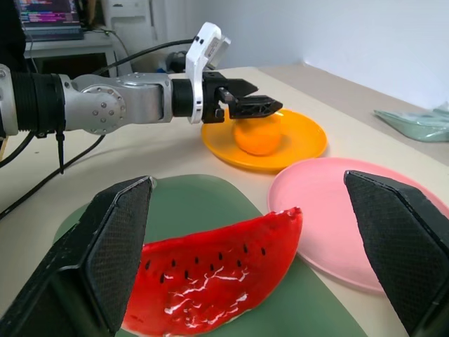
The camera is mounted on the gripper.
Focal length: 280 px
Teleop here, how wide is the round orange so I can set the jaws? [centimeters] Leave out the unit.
7.0
